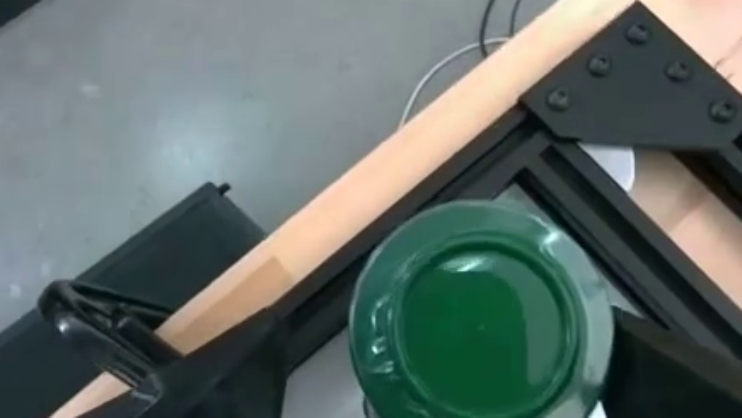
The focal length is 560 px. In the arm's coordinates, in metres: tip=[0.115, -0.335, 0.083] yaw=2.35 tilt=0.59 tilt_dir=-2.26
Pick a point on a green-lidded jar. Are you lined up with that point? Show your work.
Green-lidded jar: at (480, 311)
Going straight down, the gripper lands at: (452, 337)
Error right in the picture ~ 0.004 m
Error up in the picture ~ 0.004 m
Picture right, in the arm's axes = (cos(yaw), sin(yaw)) = (cos(2.35), sin(2.35)) = (-0.703, 0.711)
Picture up, in the arm's axes = (-sin(yaw), cos(yaw)) = (-0.711, -0.703)
Move = error right * picture right + error up * picture up = 0.004 * (-0.703, 0.711) + 0.004 * (-0.711, -0.703) = (-0.006, 0.000) m
New position = tip + move = (0.115, -0.335) + (-0.006, 0.000) = (0.109, -0.335) m
Length of the move = sqrt((-0.006)**2 + 0.000**2) = 0.006 m
Lined up (within 0.02 m)? 0.006 < 0.02, so yes
